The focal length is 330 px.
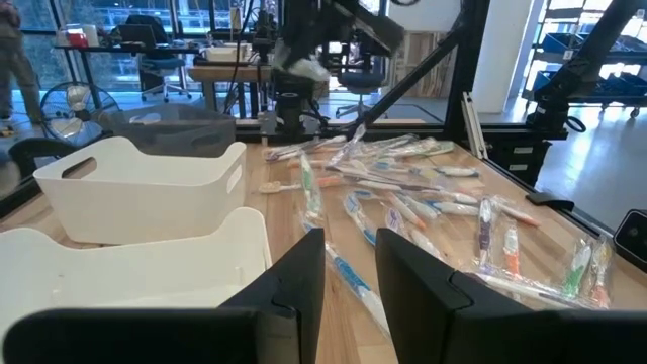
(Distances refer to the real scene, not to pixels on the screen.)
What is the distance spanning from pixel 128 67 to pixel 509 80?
419.0 cm

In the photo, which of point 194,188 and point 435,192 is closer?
point 194,188

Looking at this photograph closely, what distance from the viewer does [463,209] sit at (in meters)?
0.431

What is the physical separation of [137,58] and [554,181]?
4.135 meters

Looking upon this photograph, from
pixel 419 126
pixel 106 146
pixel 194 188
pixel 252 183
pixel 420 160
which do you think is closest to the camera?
pixel 194 188

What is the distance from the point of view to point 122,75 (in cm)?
352.3

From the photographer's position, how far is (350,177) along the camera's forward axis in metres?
0.496

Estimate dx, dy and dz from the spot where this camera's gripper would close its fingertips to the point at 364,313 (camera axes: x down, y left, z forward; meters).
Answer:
(0.092, -0.023, 0.171)

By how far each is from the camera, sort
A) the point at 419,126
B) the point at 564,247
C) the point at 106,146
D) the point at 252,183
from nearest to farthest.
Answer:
the point at 564,247, the point at 106,146, the point at 252,183, the point at 419,126

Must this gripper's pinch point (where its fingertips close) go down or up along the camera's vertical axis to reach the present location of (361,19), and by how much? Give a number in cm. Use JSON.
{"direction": "up", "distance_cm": 18.6}

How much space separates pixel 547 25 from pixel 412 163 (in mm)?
3959

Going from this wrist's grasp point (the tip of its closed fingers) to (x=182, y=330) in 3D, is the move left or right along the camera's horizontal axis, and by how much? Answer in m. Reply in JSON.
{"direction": "left", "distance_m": 0.025}

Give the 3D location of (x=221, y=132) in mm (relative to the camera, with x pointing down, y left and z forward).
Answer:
(-102, 204, 643)

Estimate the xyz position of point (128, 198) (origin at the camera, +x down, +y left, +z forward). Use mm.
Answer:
(13, 194, 321)

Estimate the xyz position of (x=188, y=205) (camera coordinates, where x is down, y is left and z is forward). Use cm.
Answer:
(2.0, 13.5, 32.2)

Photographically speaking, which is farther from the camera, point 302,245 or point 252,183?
point 252,183

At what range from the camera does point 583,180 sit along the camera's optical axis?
8.453 ft

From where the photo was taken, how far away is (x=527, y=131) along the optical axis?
0.740 meters

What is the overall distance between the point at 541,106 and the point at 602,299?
599mm

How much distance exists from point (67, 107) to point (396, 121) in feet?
10.295

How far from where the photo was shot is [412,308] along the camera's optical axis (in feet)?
0.246

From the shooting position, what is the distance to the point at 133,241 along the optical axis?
35.0cm

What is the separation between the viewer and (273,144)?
67.8 centimetres

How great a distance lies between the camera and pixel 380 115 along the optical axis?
70.6 centimetres

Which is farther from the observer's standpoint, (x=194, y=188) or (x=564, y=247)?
(x=564, y=247)

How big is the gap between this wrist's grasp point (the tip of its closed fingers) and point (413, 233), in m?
0.295

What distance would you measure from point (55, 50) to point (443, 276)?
15.627 ft
